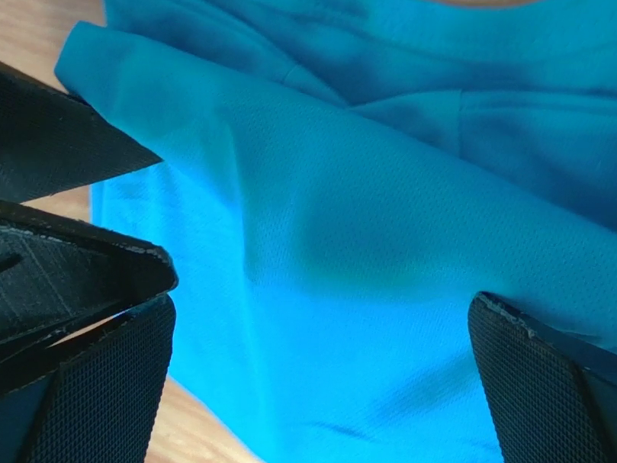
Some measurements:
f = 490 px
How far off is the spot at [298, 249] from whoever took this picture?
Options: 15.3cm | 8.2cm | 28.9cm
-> 15.3cm
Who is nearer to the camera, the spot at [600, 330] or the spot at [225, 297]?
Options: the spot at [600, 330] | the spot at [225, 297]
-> the spot at [600, 330]
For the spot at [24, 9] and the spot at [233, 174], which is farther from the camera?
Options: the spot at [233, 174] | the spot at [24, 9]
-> the spot at [24, 9]
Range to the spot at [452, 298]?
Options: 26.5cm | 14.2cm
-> 14.2cm
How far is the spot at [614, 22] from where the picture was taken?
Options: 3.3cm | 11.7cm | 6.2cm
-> 11.7cm
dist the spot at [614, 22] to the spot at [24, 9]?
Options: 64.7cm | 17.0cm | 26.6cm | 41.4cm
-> 26.6cm
